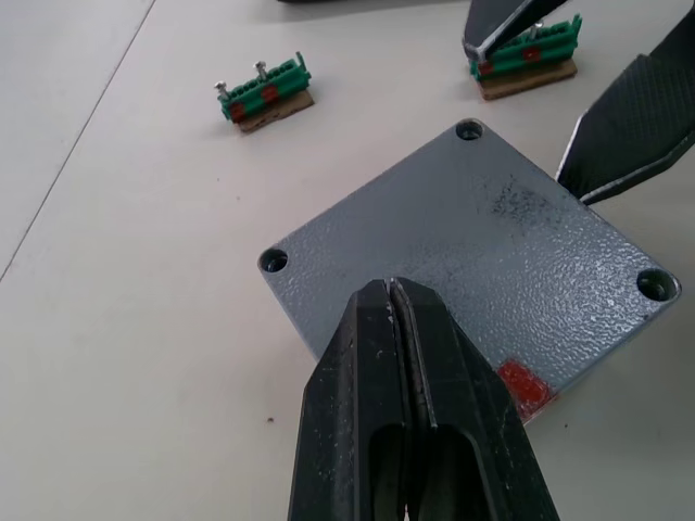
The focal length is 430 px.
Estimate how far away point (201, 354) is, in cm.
16.9
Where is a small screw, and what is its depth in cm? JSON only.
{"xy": [258, 65], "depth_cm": 21.2}
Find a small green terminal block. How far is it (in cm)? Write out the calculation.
Location: (278, 84)
Edge pixels: (222, 106), (305, 63)
Span in the image = sqrt((305 - 222)^2 + (106 - 63)^2) = 93 px
True span ≈ 4.7 cm
Depth = focal length * true span / span in the image = 430 * 4.7 / 93 = 21.7 cm
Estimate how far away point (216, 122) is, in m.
0.237
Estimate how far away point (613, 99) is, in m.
0.112
